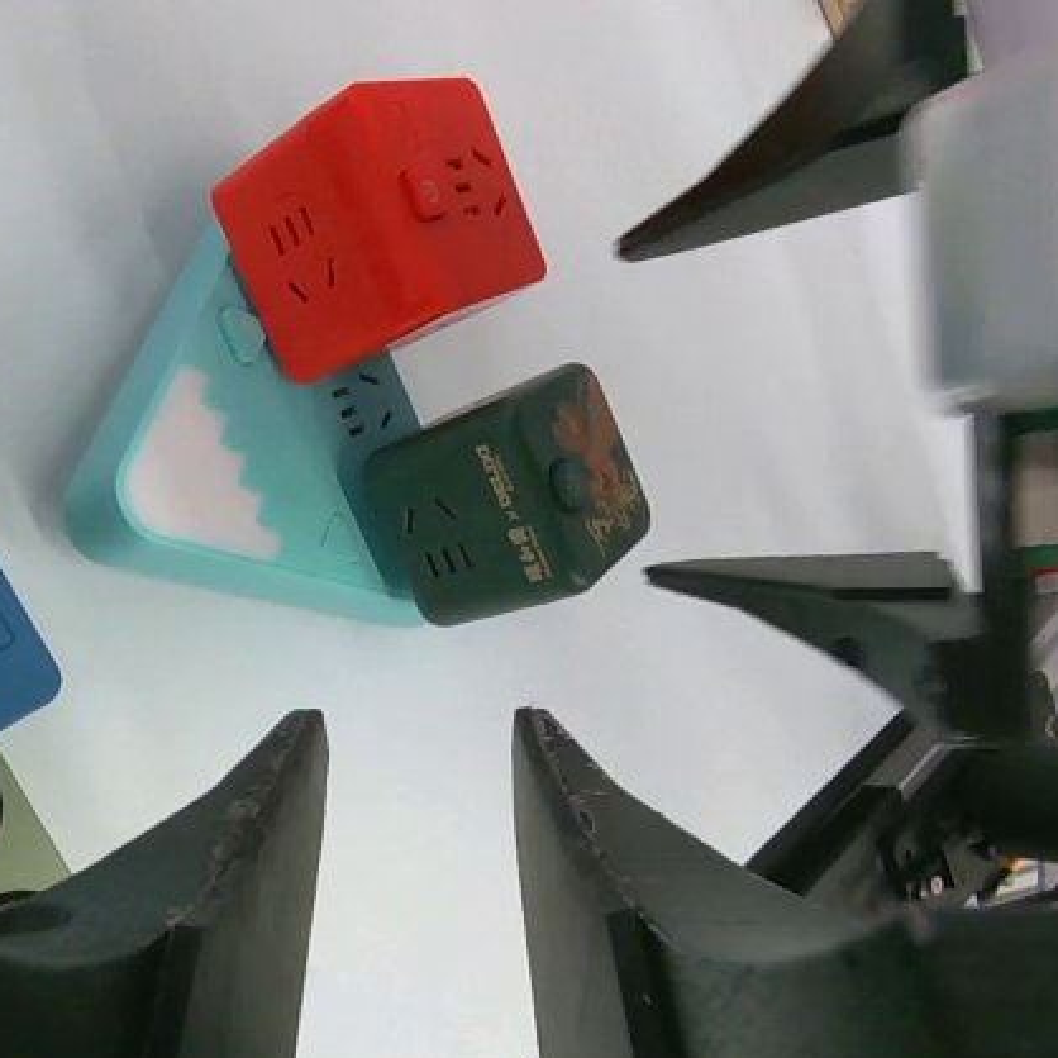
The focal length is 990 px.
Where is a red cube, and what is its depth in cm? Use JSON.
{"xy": [383, 226], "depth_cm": 24.3}
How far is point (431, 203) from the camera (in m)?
0.247
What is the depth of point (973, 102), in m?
0.122
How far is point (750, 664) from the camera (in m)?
0.465
